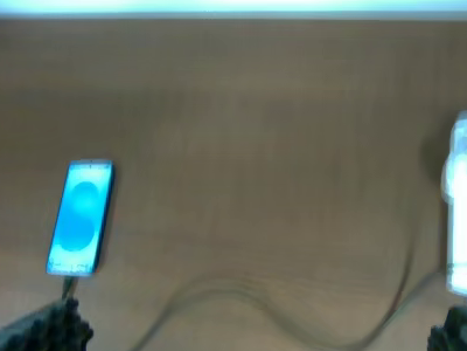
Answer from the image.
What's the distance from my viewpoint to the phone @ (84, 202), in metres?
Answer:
Roughly 0.543 m from the viewpoint.
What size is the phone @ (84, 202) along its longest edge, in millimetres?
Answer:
around 167 mm
